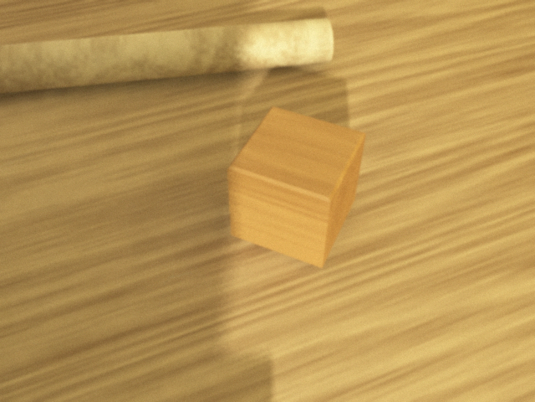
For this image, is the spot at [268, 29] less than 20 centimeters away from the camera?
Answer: no
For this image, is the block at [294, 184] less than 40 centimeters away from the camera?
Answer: yes
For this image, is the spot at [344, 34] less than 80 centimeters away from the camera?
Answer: yes
